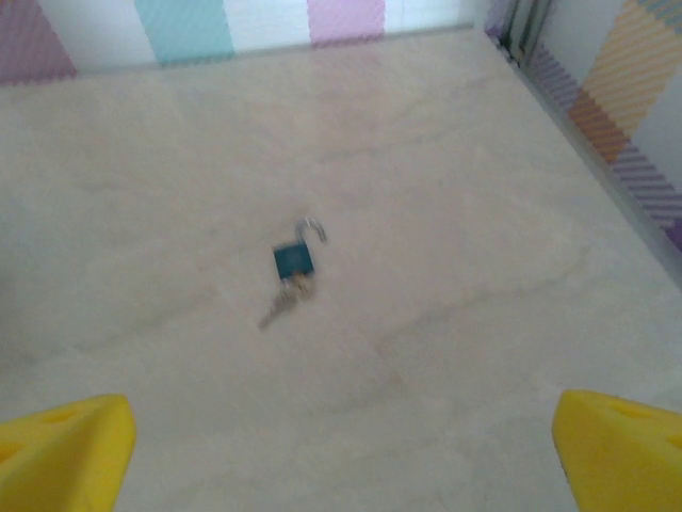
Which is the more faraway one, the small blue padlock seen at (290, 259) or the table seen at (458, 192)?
The table
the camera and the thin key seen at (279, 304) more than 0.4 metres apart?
No
